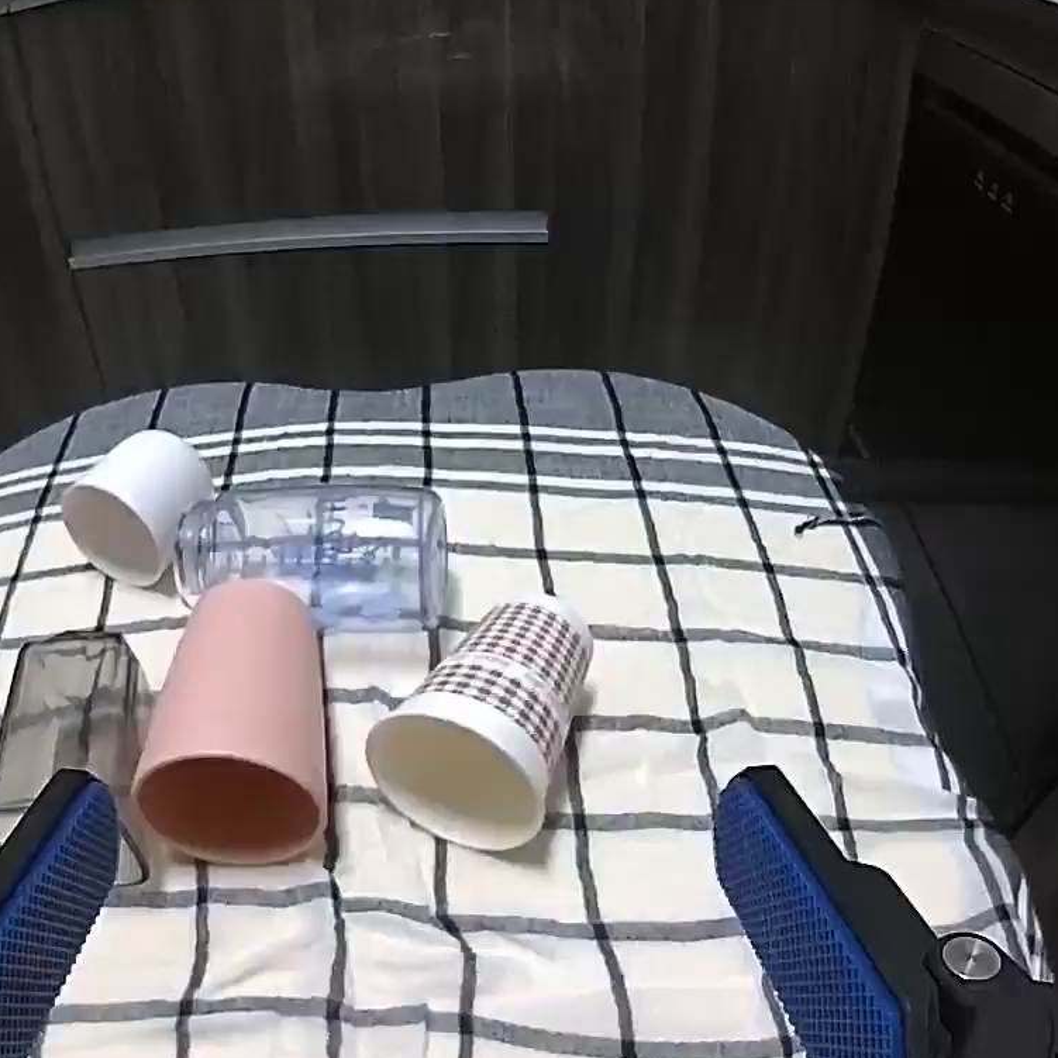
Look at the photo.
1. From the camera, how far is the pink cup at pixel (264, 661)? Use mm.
341 mm
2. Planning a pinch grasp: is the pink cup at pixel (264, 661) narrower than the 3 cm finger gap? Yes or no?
no
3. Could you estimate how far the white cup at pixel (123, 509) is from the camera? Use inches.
16.7 in
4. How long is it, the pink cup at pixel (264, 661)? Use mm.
120 mm
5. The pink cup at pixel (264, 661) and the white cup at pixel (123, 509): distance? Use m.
0.137 m
